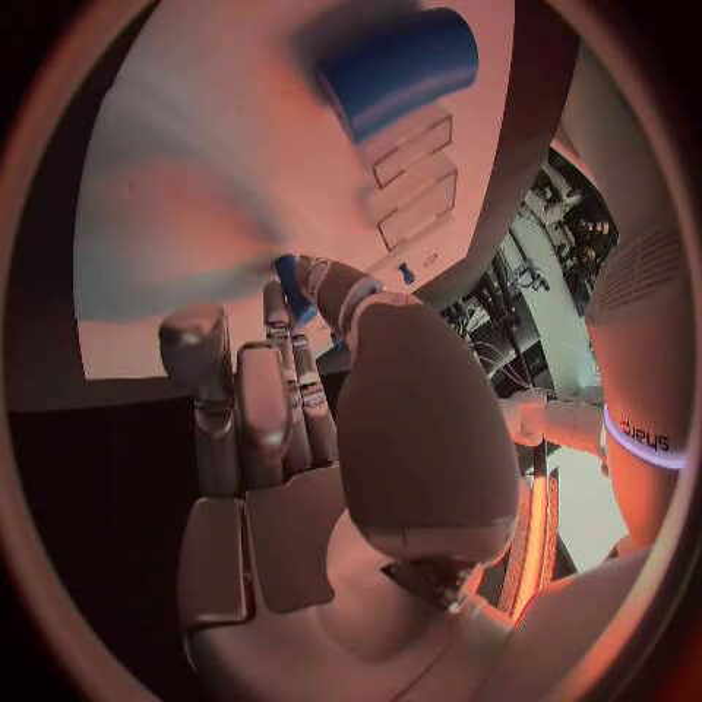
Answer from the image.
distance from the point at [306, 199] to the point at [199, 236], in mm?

65 mm

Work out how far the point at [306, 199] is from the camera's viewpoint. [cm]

10.5 cm

